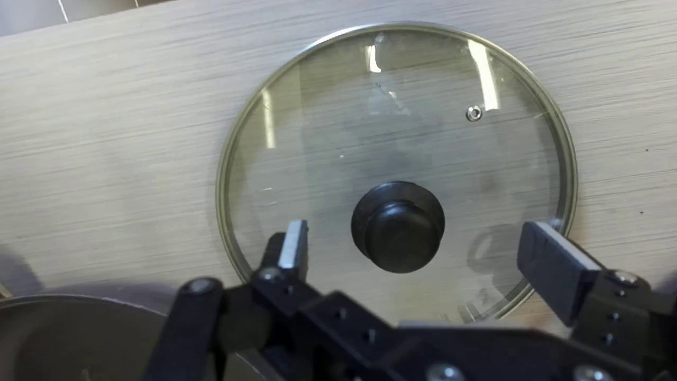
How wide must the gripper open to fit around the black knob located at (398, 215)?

That'd be about 5.7 centimetres.

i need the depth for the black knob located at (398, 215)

It's 23.0 centimetres away.

